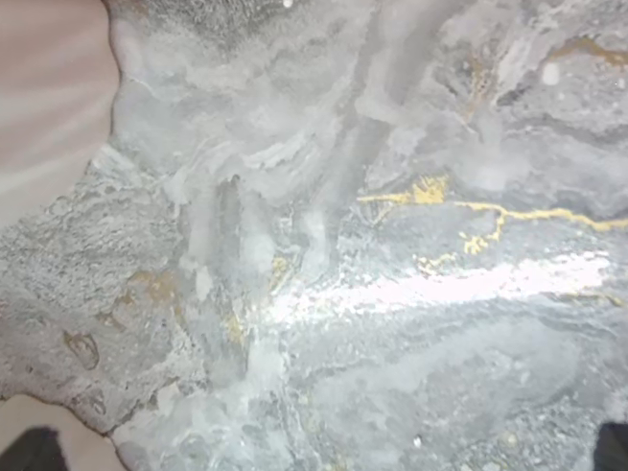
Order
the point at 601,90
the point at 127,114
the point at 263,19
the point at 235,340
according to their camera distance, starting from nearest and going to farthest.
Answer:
1. the point at 601,90
2. the point at 263,19
3. the point at 127,114
4. the point at 235,340

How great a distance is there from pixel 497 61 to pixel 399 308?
75 millimetres

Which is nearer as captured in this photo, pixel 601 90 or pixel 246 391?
pixel 601 90

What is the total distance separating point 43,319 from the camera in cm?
25.0

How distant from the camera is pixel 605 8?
0.479 feet

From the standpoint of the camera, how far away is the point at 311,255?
201 millimetres

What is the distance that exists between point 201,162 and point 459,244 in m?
0.080

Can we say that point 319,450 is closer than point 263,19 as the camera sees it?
No

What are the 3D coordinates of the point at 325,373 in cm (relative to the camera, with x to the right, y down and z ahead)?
(0.4, 3.8, 21.7)

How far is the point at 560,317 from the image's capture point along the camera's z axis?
0.183 meters

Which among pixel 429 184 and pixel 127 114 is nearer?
pixel 429 184

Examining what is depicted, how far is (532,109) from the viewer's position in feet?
0.531

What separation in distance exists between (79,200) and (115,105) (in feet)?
0.123

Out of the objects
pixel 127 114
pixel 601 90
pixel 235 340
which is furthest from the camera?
pixel 235 340

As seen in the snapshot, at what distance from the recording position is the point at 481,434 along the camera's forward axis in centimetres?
20.7

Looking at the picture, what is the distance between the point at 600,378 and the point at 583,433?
0.69 inches

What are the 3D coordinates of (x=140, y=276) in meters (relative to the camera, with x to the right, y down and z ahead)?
(-0.059, 0.011, 0.226)

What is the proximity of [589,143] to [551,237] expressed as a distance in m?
0.026

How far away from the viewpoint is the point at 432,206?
182 millimetres

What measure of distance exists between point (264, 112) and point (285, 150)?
1.2 cm

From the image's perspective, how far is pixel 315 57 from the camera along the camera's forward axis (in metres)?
0.174

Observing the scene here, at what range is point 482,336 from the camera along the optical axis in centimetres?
19.3

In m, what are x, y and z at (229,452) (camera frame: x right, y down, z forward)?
(-0.029, 0.068, 0.245)
